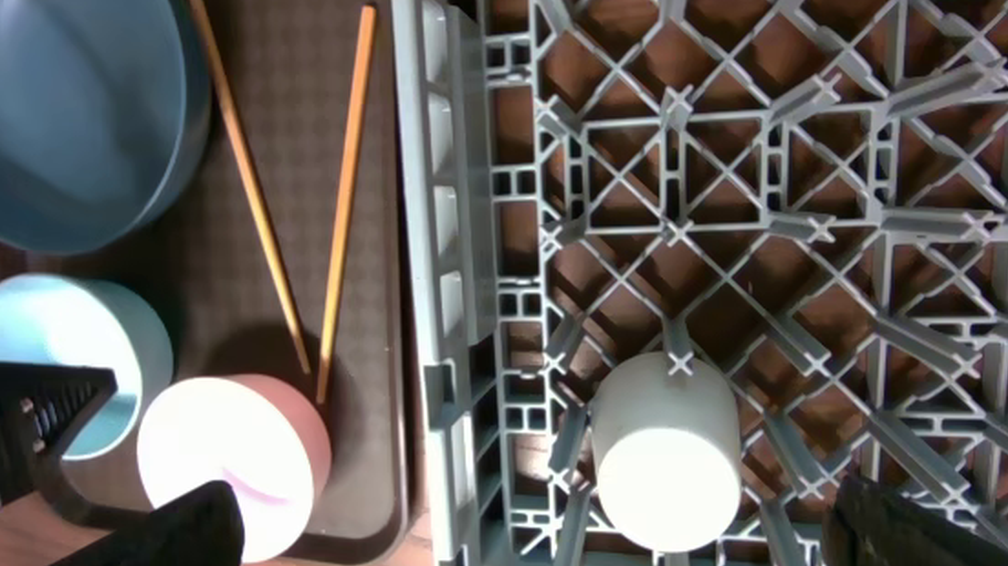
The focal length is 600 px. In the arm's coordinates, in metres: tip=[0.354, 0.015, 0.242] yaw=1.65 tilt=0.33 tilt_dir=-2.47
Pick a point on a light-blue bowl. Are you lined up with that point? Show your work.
Light-blue bowl: at (52, 318)
Spot straight below the gripper: (610, 307)
Error right in the image ≈ -0.371 m
Error up in the image ≈ -0.018 m
Image right, in the arm's axes = (cos(yaw), sin(yaw)) = (cos(1.65), sin(1.65)) = (-0.079, 0.997)
Image up, in the arm's axes = (-sin(yaw), cos(yaw)) = (-0.997, -0.079)
Move = error right × image right + error up × image up = -0.371 × (-0.079, 0.997) + (-0.018) × (-0.997, -0.079) = (0.047, -0.368) m
Goal = tip + move = (0.354, 0.015) + (0.047, -0.368) = (0.401, -0.353) m
Length of the move = √(0.047² + (-0.368)²) = 0.371 m
Lined up (within 0.02 m)? 0.371 ≥ 0.02, so no
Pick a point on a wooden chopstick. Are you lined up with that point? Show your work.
Wooden chopstick: at (366, 44)
Spot straight below the gripper: (610, 307)
Error right in the image ≈ -0.141 m
Error up in the image ≈ 0.148 m
Image right, in the arm's axes = (cos(yaw), sin(yaw)) = (cos(1.65), sin(1.65)) = (-0.079, 0.997)
Image up, in the arm's axes = (-sin(yaw), cos(yaw)) = (-0.997, -0.079)
Move = error right × image right + error up × image up = -0.141 × (-0.079, 0.997) + 0.148 × (-0.997, -0.079) = (-0.136, -0.152) m
Goal = tip + move = (0.354, 0.015) + (-0.136, -0.152) = (0.218, -0.137) m
Length of the move = √((-0.136)² + (-0.152)²) = 0.204 m
Lined up (within 0.02 m)? 0.204 ≥ 0.02, so no
